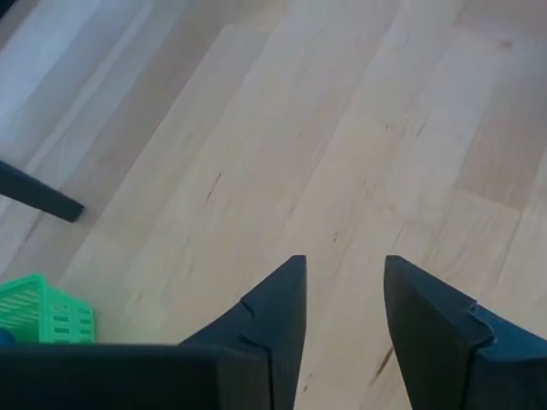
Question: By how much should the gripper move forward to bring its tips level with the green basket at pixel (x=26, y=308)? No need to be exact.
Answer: about 0.10 meters

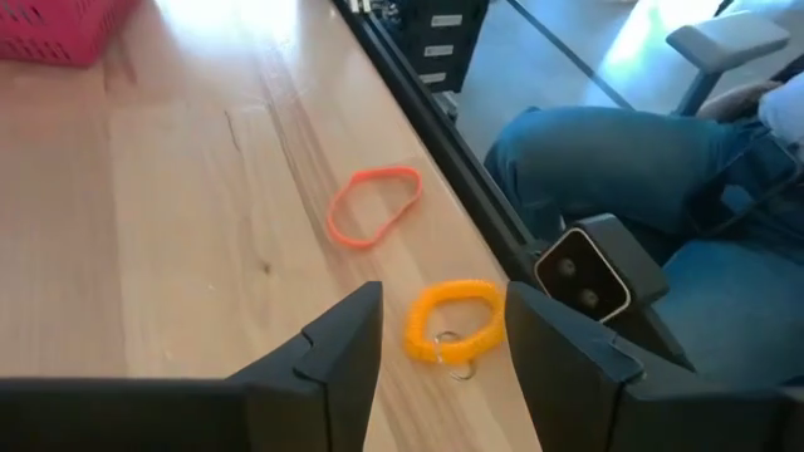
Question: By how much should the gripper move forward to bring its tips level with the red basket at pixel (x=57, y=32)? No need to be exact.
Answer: about 0.17 meters

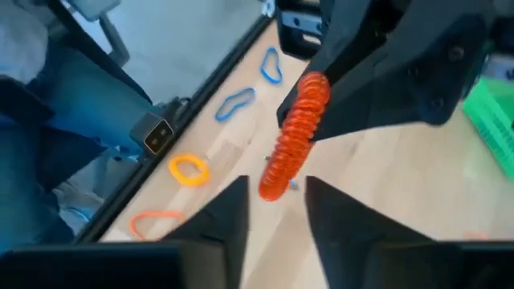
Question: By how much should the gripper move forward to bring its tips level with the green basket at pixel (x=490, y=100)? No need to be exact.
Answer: about 0.25 meters

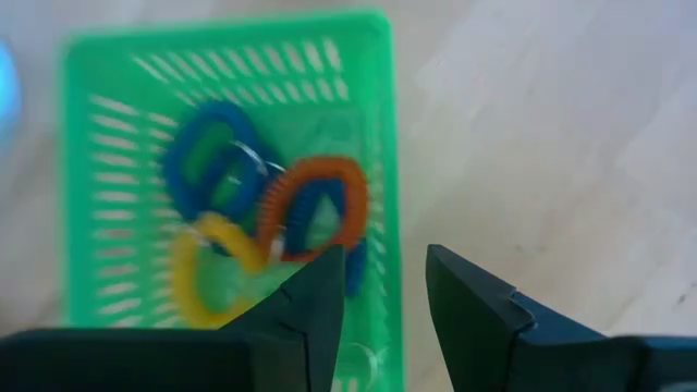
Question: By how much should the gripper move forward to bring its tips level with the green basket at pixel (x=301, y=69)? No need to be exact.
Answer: about 0.04 meters

